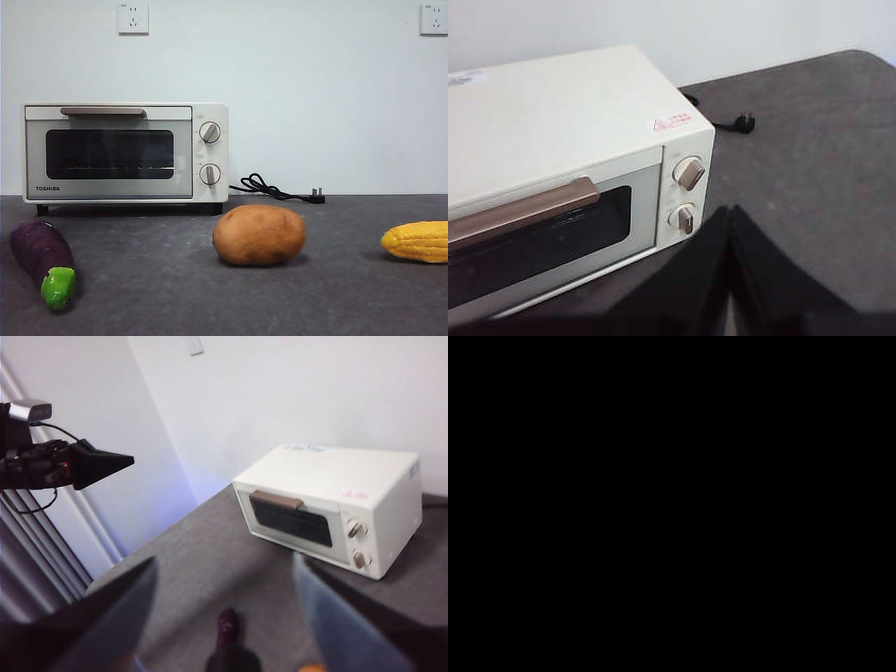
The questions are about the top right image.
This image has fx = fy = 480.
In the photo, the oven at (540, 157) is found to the left of the gripper.
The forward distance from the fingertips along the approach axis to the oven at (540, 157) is 0.302 meters.
